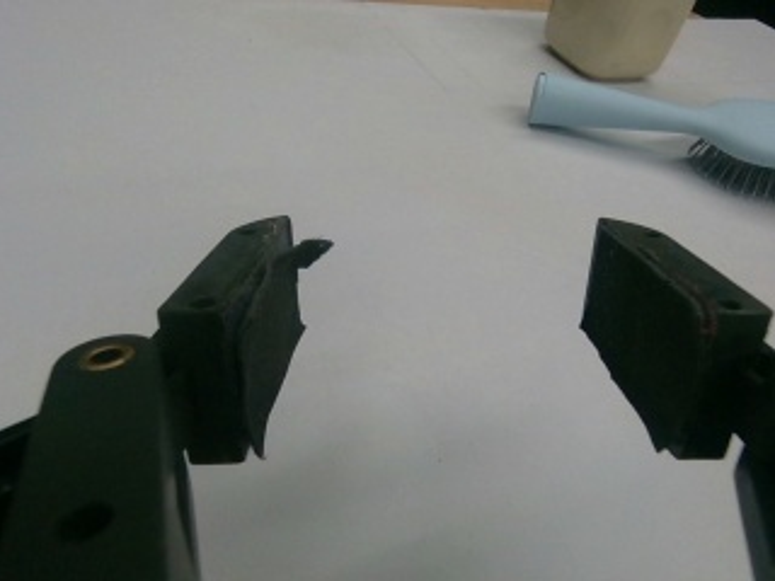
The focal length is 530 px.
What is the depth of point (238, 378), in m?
0.079
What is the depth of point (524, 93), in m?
0.366
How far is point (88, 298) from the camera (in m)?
0.176
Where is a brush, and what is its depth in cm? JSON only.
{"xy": [737, 131], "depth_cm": 30.0}
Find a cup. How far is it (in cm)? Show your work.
Pixel: (618, 30)
Edges: (546, 41), (674, 41)
Span in the image = 674 - 546 = 128 px
Physical span ≈ 9.6 cm
Depth = focal length × physical span / span in the image = 530 × 9.6 / 128 = 39.8 cm
